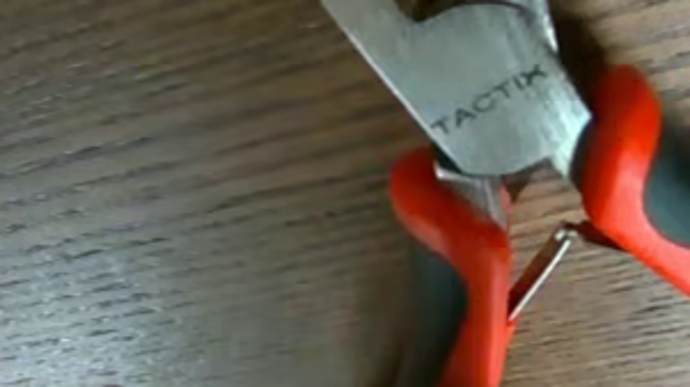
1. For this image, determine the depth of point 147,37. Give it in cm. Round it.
7cm
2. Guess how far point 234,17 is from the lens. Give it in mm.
70mm
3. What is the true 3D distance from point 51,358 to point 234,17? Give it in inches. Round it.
2in
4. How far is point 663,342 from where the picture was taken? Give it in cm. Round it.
8cm
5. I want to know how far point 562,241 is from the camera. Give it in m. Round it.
0.08m
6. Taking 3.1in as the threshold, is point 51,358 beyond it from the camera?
yep
